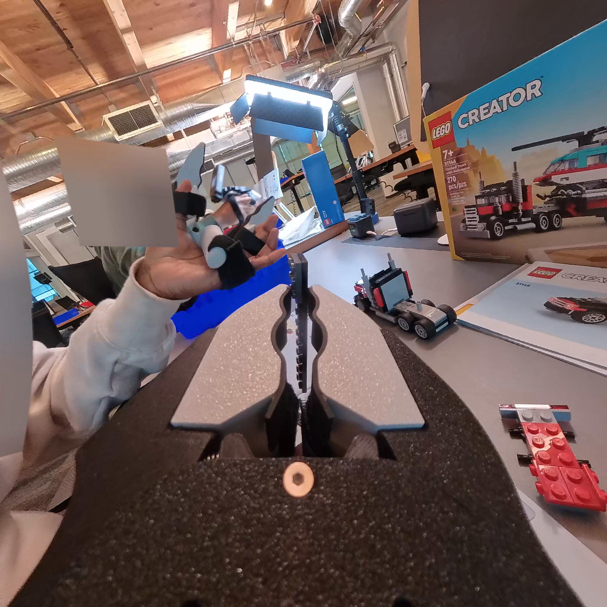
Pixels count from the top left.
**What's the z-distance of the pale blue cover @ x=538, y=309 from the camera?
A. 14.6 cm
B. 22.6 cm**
B

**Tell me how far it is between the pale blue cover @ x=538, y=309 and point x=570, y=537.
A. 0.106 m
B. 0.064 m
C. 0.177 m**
C

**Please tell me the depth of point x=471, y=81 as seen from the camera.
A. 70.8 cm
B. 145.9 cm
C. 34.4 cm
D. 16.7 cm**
C

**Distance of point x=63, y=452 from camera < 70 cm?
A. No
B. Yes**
B

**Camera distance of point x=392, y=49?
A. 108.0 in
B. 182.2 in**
B

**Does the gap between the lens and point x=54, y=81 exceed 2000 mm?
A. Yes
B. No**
A

